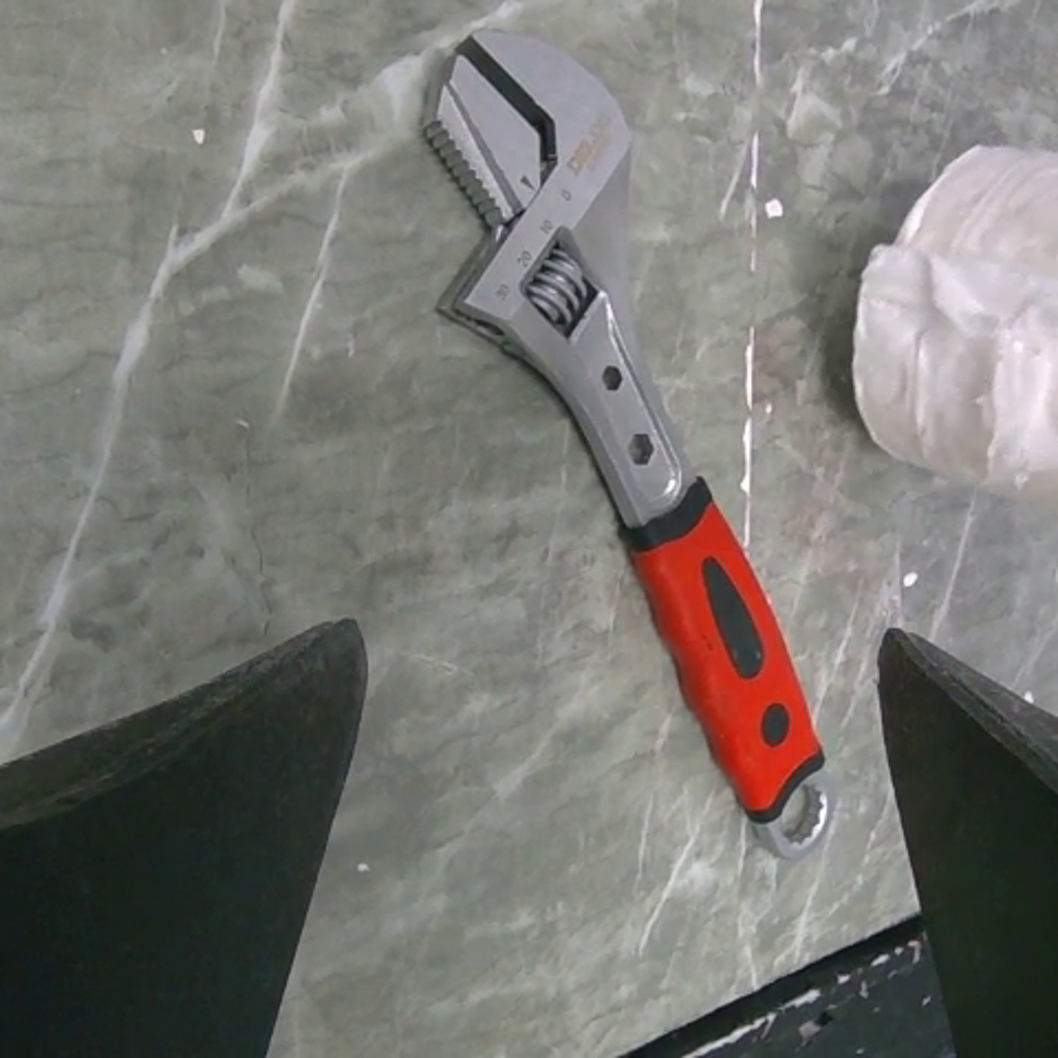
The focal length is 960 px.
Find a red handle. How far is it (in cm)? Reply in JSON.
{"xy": [715, 616], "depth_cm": 27.0}
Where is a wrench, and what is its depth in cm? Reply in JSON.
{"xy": [525, 122], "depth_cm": 22.0}
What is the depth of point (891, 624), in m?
0.348
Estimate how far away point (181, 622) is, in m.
0.197
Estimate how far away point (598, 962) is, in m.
0.276
